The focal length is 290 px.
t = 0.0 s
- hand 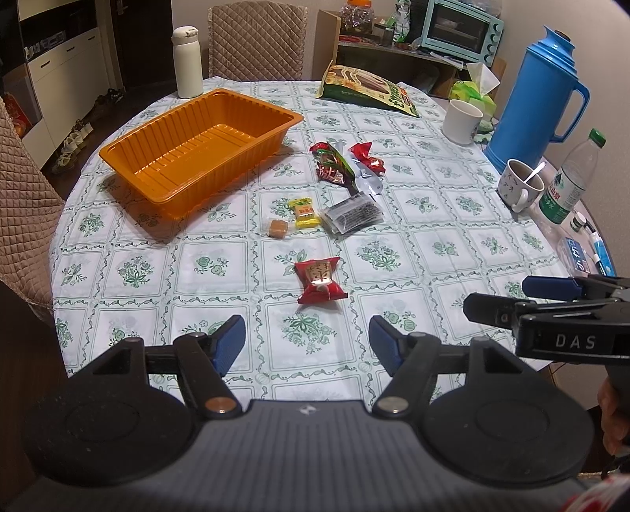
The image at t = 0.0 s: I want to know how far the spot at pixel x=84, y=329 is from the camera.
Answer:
~0.257 metres.
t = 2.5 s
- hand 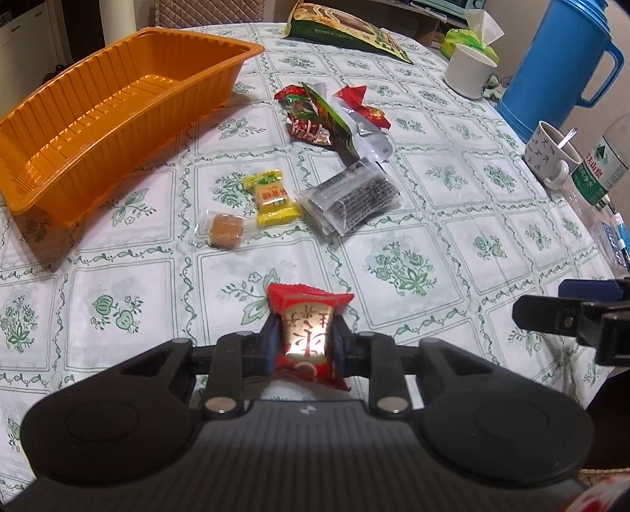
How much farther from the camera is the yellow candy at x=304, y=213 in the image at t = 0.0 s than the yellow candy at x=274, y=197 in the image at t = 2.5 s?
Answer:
0.165 metres.
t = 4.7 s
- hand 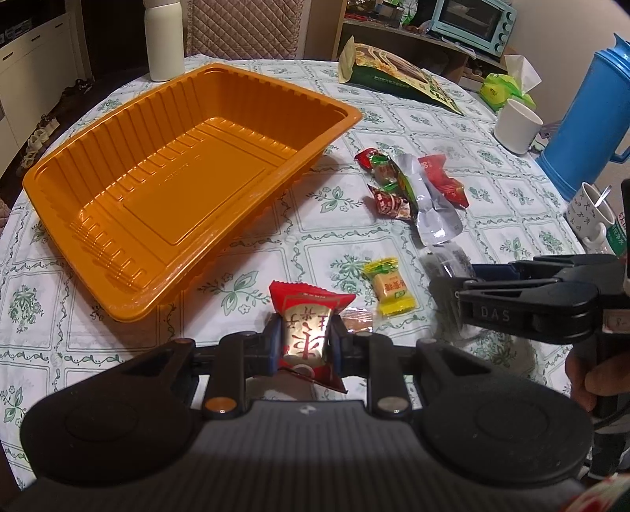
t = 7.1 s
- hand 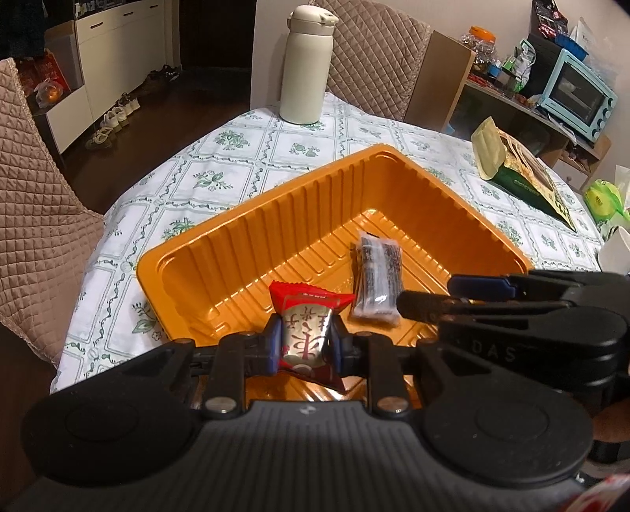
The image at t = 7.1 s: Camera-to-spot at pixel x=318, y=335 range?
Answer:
~0.133 metres.
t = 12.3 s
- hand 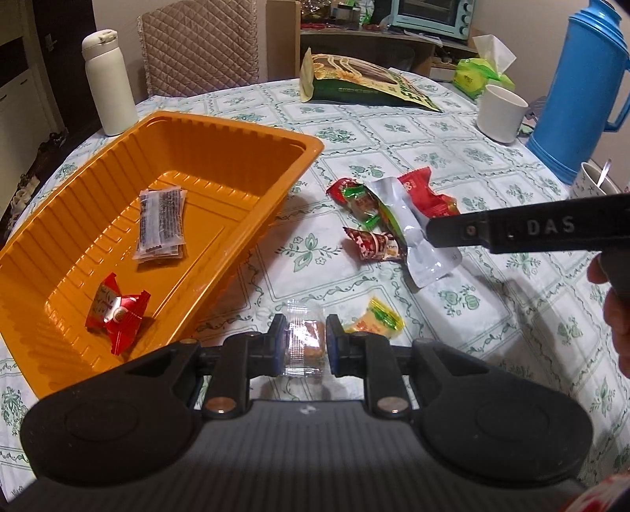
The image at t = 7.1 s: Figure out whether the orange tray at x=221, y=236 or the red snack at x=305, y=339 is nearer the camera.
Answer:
The red snack.
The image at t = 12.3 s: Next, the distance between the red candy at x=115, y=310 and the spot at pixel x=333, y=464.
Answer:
~0.180 metres.
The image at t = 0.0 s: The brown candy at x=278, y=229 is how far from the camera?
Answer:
~0.357 metres.
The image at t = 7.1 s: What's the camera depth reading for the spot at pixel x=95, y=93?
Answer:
~1.425 metres.
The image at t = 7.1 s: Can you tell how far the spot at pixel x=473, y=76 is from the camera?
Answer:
~0.749 metres.
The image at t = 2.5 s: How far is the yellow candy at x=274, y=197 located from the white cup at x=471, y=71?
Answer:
~0.432 metres.
